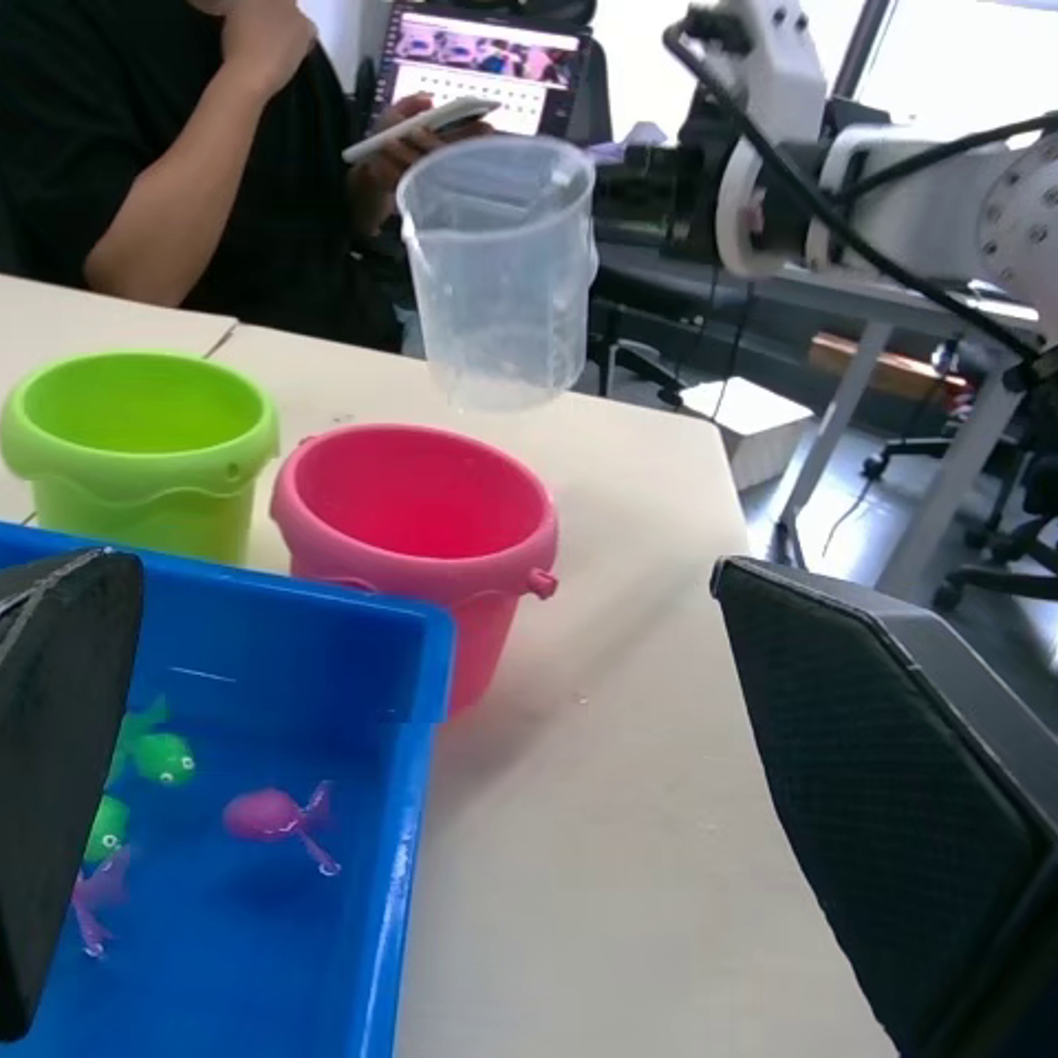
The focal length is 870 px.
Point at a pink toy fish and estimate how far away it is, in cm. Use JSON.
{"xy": [95, 891], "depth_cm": 25.9}
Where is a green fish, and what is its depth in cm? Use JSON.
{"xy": [115, 832], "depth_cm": 27.5}
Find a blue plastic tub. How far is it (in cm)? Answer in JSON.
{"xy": [296, 959], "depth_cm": 25.4}
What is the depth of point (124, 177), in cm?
85.8
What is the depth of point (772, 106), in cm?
34.6
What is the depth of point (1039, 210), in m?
0.296
